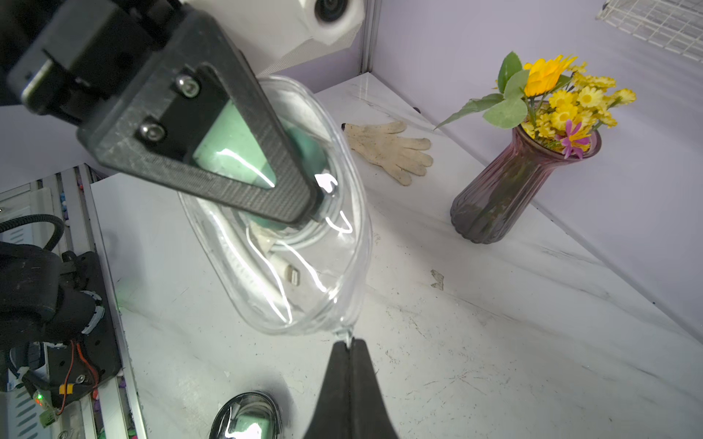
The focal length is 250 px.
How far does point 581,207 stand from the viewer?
1.535ft

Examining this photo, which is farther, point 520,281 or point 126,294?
point 520,281

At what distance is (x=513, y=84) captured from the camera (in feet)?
0.842

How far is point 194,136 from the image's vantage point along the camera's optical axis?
10.4 centimetres

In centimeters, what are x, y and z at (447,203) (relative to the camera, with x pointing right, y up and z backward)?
(20.4, 2.0, -49.9)

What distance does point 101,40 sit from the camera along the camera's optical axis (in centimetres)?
8.3

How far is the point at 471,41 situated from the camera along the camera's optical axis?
497mm

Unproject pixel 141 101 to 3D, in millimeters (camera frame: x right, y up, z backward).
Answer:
(-75, 38, -90)

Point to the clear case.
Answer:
(304,266)

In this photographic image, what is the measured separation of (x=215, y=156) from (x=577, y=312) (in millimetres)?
552

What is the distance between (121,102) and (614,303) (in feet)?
2.118

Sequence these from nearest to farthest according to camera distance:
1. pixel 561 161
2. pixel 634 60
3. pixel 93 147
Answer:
1. pixel 93 147
2. pixel 561 161
3. pixel 634 60

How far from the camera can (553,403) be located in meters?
0.338

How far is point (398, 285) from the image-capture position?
16.10 inches

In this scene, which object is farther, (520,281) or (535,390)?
(520,281)

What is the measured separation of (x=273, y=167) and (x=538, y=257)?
1.723 ft

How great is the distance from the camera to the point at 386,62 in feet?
2.299

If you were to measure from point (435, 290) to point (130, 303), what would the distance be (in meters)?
0.477
